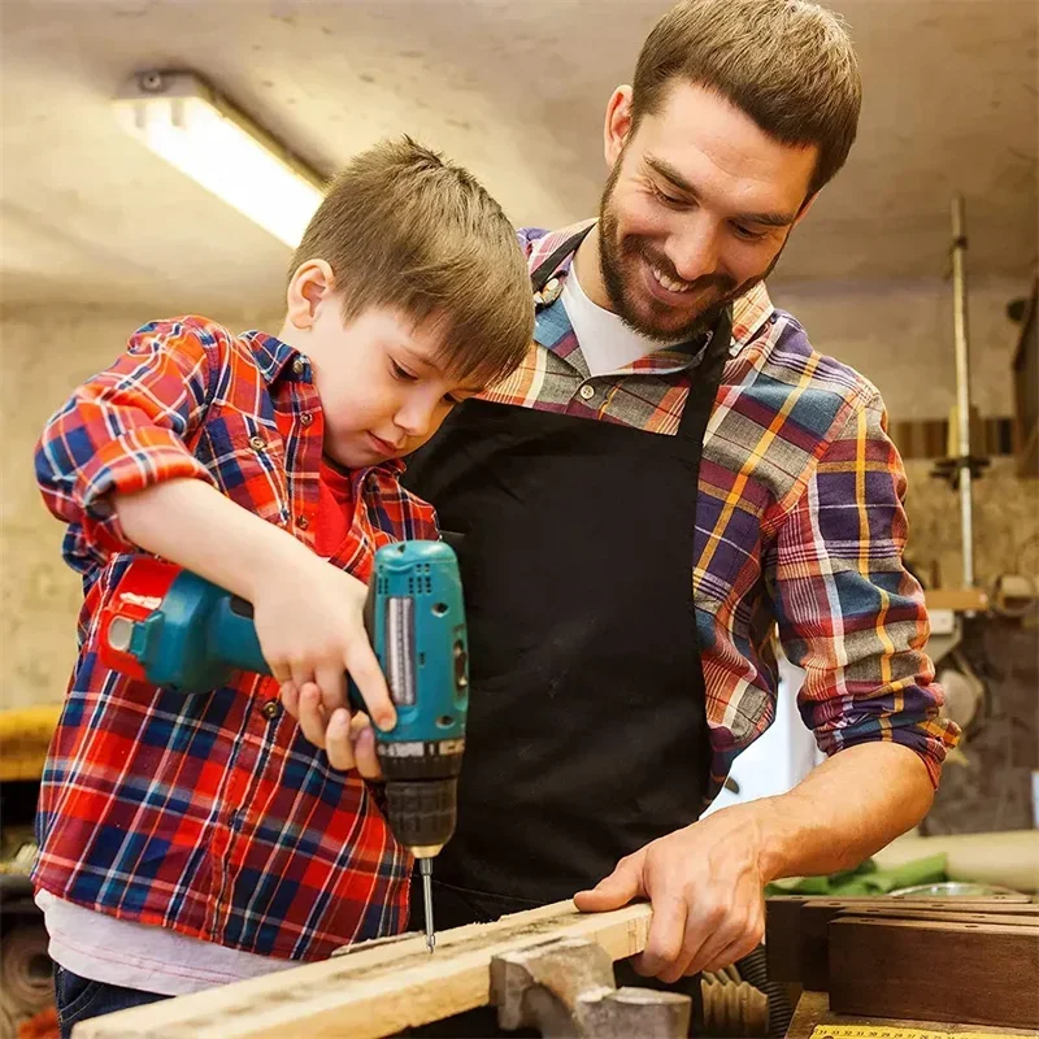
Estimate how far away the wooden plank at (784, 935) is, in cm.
181.6
